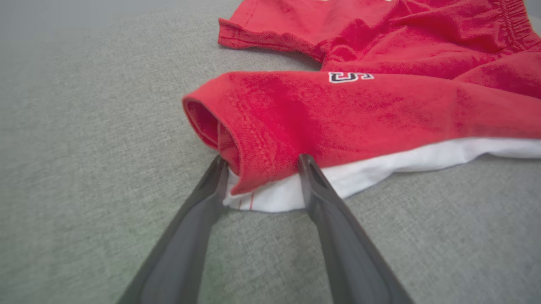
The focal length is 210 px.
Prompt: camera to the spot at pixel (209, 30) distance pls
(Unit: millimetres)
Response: 203 millimetres or so.

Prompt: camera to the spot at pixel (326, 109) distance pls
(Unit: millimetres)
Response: 103 millimetres or so.

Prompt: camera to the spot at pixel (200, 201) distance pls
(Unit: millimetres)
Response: 75 millimetres or so.

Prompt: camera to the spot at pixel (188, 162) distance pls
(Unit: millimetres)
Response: 115 millimetres or so.

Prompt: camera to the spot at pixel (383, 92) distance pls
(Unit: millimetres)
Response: 107 millimetres or so.

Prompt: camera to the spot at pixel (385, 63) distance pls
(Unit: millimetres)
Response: 154 millimetres or so.

